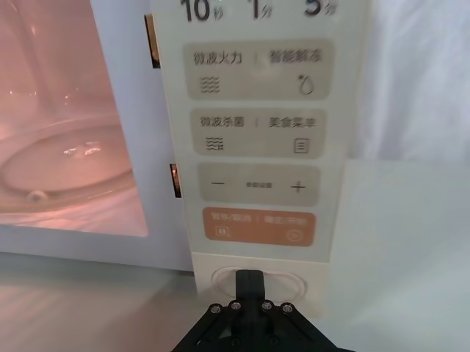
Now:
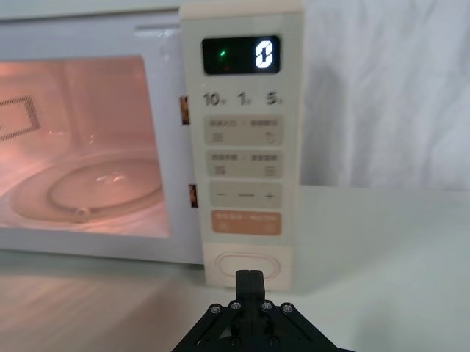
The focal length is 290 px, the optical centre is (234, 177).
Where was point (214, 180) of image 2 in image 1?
[206, 160]
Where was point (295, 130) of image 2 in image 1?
[355, 70]
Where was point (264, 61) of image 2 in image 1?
out of view
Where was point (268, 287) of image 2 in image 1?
hidden
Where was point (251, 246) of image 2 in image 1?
[265, 258]
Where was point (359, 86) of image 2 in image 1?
[401, 28]
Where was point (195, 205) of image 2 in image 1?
[179, 195]
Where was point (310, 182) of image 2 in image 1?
hidden
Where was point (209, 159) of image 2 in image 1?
[197, 125]
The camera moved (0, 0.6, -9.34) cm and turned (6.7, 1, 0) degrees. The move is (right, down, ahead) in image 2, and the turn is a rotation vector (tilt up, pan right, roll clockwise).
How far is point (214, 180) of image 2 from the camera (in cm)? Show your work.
Match in image 1: (206, 160)
Lens distortion: small
Corrected for the turn = (206, 160) rotated by (-6.7, -1, 0) degrees = (201, 194)
Shift in y = 194 - 180 = 14 px
Pixels from centre = 194 - 177 = 17 px
Depth = (focal length × move down - pixels from centre × move ahead) / shift = (290 × 0.6 - 17 × (-9.34)) / 14 = (174 - (-158.78)) / 14 = 332.78 / 14 = 23.8 cm
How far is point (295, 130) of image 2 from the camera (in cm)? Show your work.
Match in image 1: (355, 70)
Lens distortion: small
Corrected for the turn = (355, 70) rotated by (-6.7, -1, 0) degrees = (345, 108)
Shift in x = 345 - 295 = 50 px
Pixels from centre = 345 - 234 = 111 px
Depth = (focal length × move right - pixels from centre × move ahead) / shift = (290 × 0 - 111 × (-9.34)) / 50 = (0 - (-1036.74)) / 50 = 1036.74 / 50 = 20.7 cm
